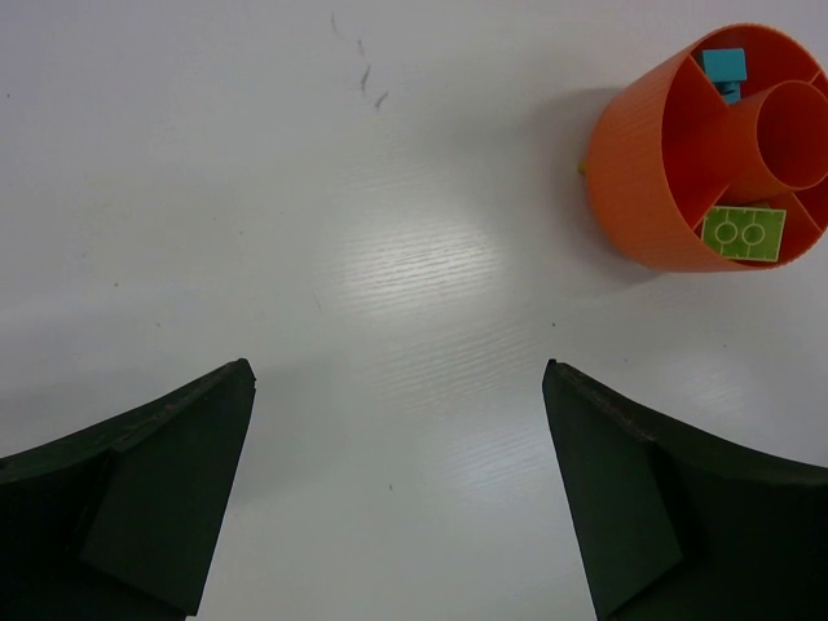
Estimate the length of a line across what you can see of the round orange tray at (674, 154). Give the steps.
Real size ≈ 14.2 cm
Edges: (707, 36), (707, 271)
Size in the image = 271 − 36 = 235 px
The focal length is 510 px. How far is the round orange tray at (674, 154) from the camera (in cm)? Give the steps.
Distance from the camera = focal length × real size / size in the image = 510 × 14.2 / 235 = 30.8 cm
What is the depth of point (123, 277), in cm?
29.6
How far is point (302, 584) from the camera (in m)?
0.326
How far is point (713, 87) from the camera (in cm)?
29.7
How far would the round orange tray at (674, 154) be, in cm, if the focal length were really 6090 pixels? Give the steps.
Distance from the camera = focal length × real size / size in the image = 6090 × 14.2 / 235 = 368.0 cm
